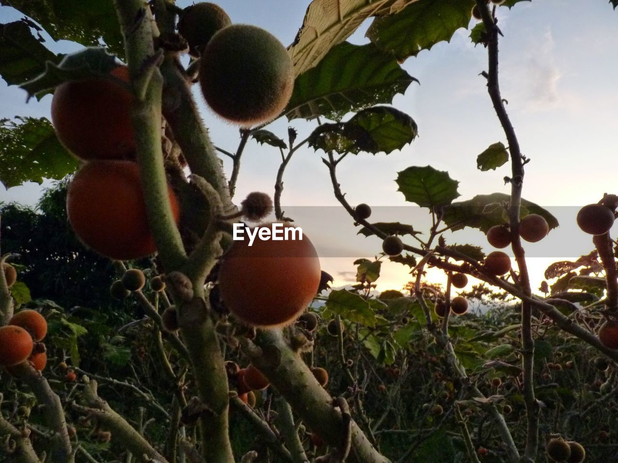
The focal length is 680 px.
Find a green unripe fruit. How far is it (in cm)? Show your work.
Pixel: (246, 74)
Edges: (230, 26), (262, 121)
Apparent size = sqrt((262 - 230)^2 + (121 - 26)^2) = 100 px
True size: about 5.3 cm
Distance from the camera = focal length * true size / apparent size = 680 * 5.3 / 100 = 36.0 cm
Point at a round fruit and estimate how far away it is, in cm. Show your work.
Pixel: (112, 210)
Edges: (85, 164), (141, 257)
Apparent size = sqrt((141 - 85)^2 + (257 - 164)^2) = 109 px
True size: about 5.3 cm
Distance from the camera = focal length * true size / apparent size = 680 * 5.3 / 109 = 33.1 cm
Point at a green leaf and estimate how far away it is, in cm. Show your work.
Pixel: (347, 83)
Edges: (288, 103), (400, 66)
Apparent size = sqrt((400 - 288)^2 + (103 - 66)^2) = 118 px
True size: about 10.6 cm
Distance from the camera = focal length * true size / apparent size = 680 * 10.6 / 118 = 61.1 cm
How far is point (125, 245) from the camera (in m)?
0.330
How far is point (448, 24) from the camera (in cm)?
65.2
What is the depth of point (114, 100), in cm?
34.2
